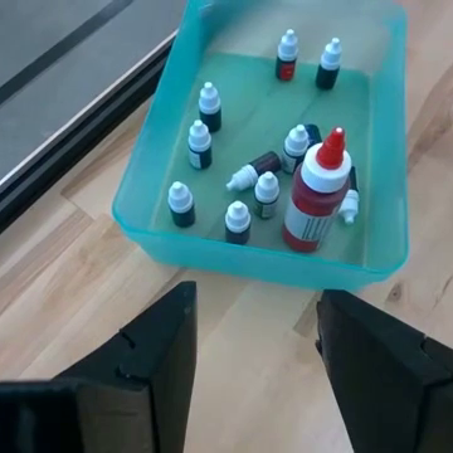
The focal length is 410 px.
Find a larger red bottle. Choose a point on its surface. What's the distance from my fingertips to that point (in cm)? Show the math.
Where the fingertips would meet: at (262, 301), depth ≈ 11.0 cm
Larger red bottle: at (320, 186), depth ≈ 24.0 cm
Ahead = object depth − fingertip depth = 24.0 − 11.0 = 13.0 cm
Right of the fingertips ≈ 4.6 cm
Down from the fingertips ≈ -4.5 cm
Distance = √(ahead² + right² + down²) = √(13.0² + 4.6² + (-4.5)²) = 14.5 cm
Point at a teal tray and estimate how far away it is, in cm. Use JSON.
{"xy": [230, 30], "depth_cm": 39.9}
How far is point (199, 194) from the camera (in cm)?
34.1
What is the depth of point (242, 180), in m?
0.329
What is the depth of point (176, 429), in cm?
7.5
